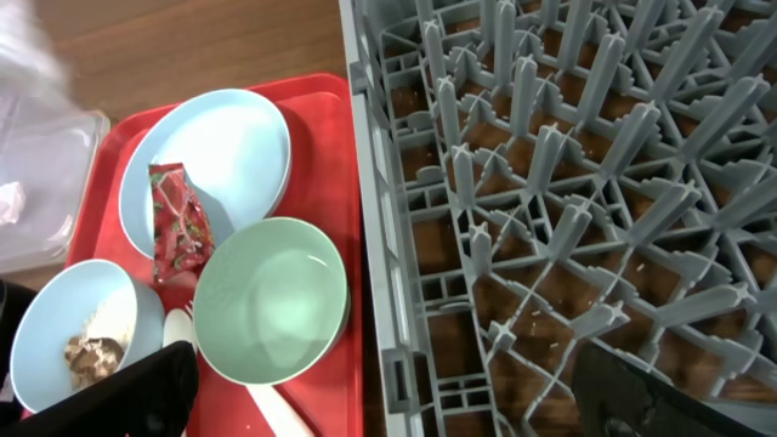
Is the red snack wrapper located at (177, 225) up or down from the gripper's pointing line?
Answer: down
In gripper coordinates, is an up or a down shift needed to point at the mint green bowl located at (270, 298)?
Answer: down
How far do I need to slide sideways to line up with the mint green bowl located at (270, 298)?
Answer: left 9.6 cm
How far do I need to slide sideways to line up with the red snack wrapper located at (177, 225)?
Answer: left 18.3 cm
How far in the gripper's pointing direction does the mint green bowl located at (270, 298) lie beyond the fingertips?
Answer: around 19.5 cm
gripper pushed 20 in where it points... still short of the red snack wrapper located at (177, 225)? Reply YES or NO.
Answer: NO
